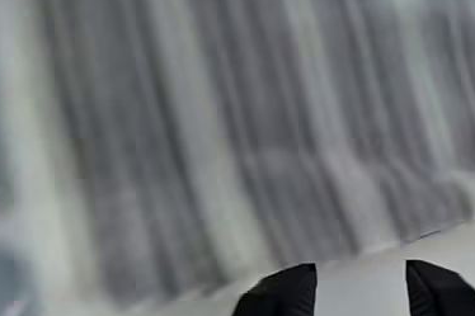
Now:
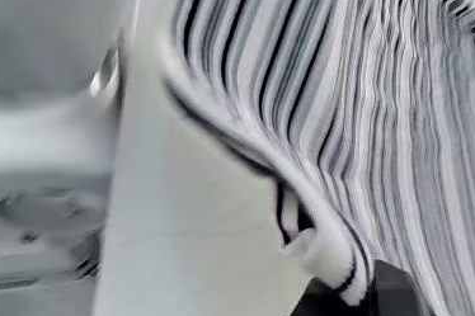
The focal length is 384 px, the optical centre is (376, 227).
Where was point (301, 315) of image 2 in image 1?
on the gripper
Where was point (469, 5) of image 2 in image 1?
out of view
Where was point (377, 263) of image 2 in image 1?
on the gripper
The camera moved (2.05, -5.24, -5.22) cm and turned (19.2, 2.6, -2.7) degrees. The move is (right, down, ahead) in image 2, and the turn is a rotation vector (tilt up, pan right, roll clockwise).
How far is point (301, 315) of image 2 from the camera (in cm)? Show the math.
Match in image 1: it moves with the camera, so can't triangulate
Estimated depth: about 7.1 cm
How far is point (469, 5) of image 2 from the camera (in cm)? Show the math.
Match in image 1: out of view, so can't triangulate
Estimated depth: about 29.5 cm
